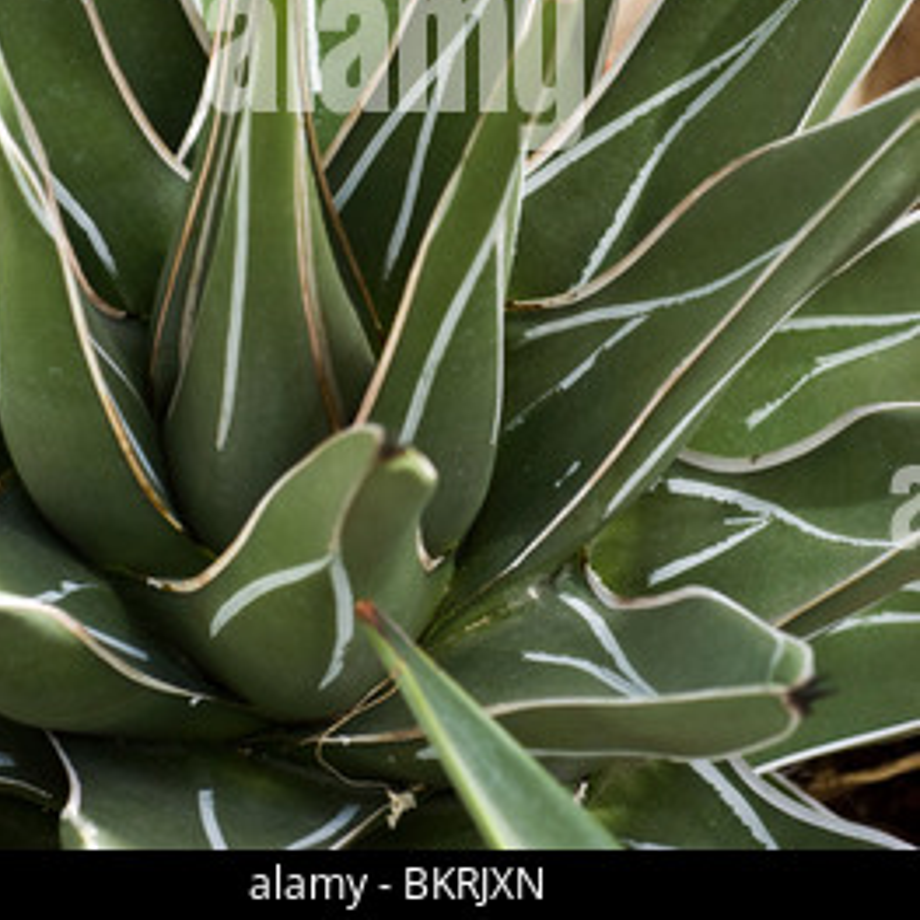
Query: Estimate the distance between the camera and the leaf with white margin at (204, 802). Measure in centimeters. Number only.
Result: 59.3
